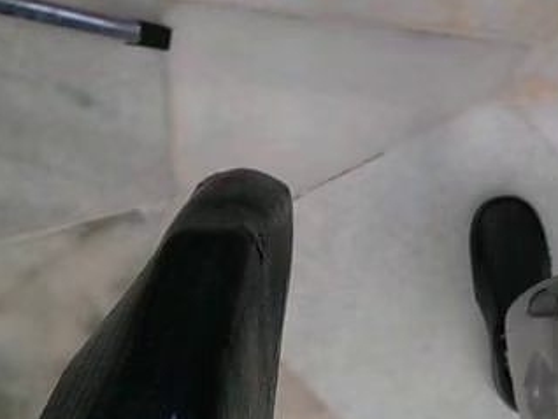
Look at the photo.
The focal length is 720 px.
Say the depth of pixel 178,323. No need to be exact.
Approx. 7 cm
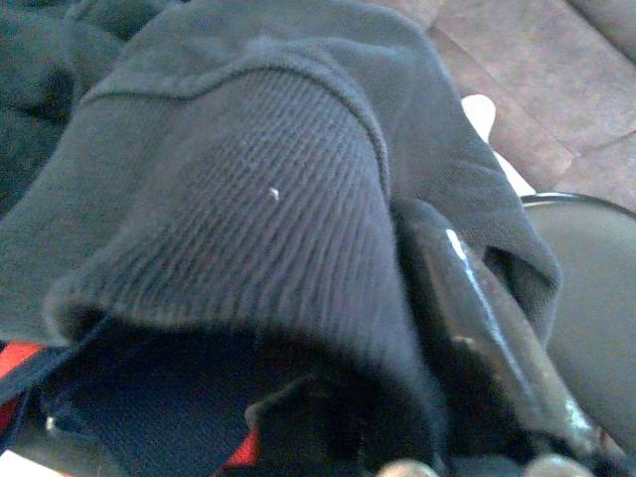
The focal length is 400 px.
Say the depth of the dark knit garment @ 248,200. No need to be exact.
Approx. 5 cm
